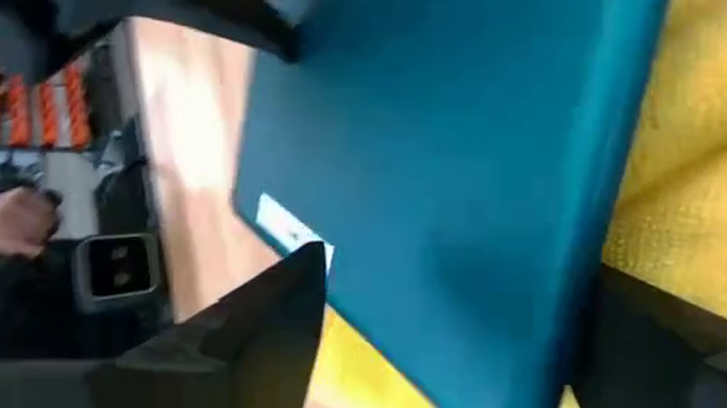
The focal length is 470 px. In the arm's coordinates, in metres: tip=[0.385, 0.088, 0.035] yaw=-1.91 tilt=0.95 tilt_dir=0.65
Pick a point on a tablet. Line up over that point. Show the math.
Tablet: pixel (467, 139)
Where the gripper would land: (437, 266)
Gap right in the picture ≈ 0.010 m
Gap up in the picture ≈ 0.028 m
Picture right, in the arm's axes = (cos(yaw), sin(yaw)) = (cos(-1.91), sin(-1.91)) = (-0.333, -0.943)
Picture up, in the arm's axes = (-sin(yaw), cos(yaw)) = (0.943, -0.333)
Move = gap right × picture right + gap up × picture up = 0.010 × (-0.333, -0.943) + 0.028 × (0.943, -0.333) = (0.023, -0.019) m
Target = tip + move = (0.385, 0.088) + (0.023, -0.019) = (0.408, 0.069) m
Length of the move = √(0.023² + (-0.019)²) = 0.030 m
Already lined up (within 0.02 m)? 0.030 ≥ 0.02, so no
